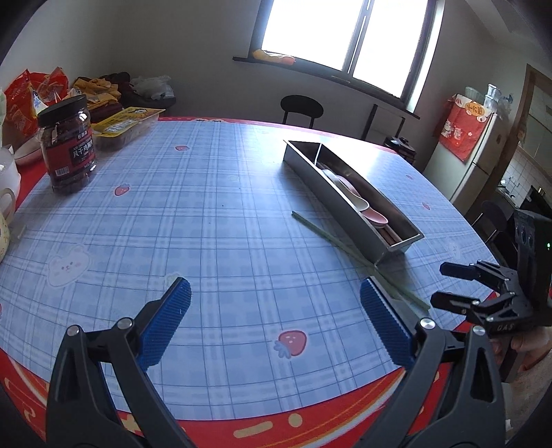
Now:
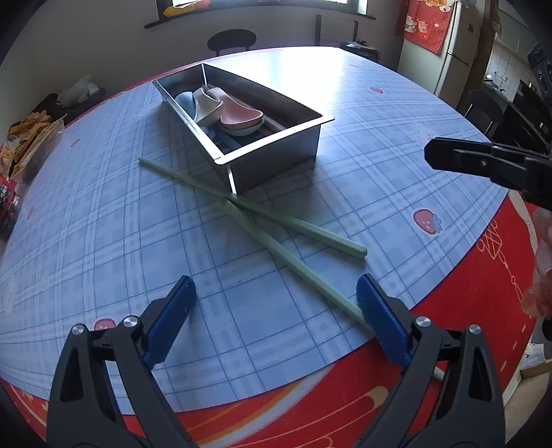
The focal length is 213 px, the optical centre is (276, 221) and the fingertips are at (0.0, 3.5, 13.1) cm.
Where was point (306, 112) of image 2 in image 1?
[409, 228]
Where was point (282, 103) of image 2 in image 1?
[393, 215]
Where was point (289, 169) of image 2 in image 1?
[393, 257]
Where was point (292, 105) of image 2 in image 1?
[400, 220]
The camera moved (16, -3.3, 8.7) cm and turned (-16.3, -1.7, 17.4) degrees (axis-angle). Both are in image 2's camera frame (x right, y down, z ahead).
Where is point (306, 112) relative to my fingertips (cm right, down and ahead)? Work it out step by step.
Same point in image 1: (409, 228)
Lens distortion: too large to triangulate
Depth ≈ 15.9 cm
Right of the camera ≈ 2.5 cm
Down from the camera ≈ -9.1 cm
Offset = (right, down, depth) - fingertips = (2.5, -9.1, 15.9) - (0.0, 3.5, 13.1) = (2.5, -12.6, 2.8) cm
Would the fingertips close on that exact spot? no
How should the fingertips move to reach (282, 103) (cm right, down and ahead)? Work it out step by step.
Same point in image 1: (393, 215)
Lens distortion: too large to triangulate
Depth ≈ 17.9 cm
Right of the camera ≈ 0.6 cm
Down from the camera ≈ -11.1 cm
Offset = (right, down, depth) - fingertips = (0.6, -11.1, 17.9) - (0.0, 3.5, 13.1) = (0.6, -14.6, 4.8) cm
Would the fingertips close on that exact spot? no
